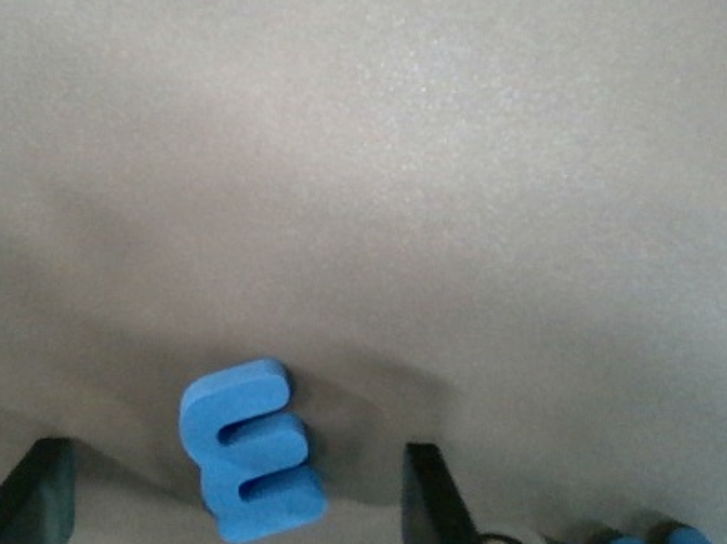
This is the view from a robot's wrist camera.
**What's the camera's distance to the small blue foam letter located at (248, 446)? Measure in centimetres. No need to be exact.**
It's 14 cm away.

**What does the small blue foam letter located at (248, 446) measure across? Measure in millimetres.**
Something like 23 mm.

